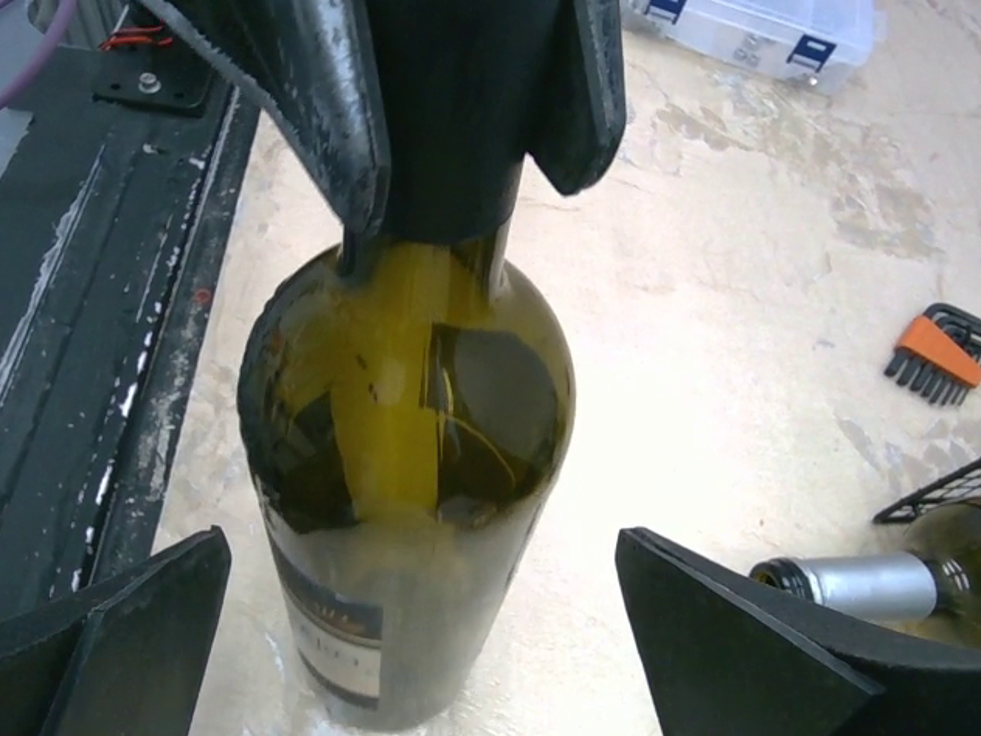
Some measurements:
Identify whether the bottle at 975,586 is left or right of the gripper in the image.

Right.

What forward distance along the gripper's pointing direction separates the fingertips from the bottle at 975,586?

Around 6.0 cm.

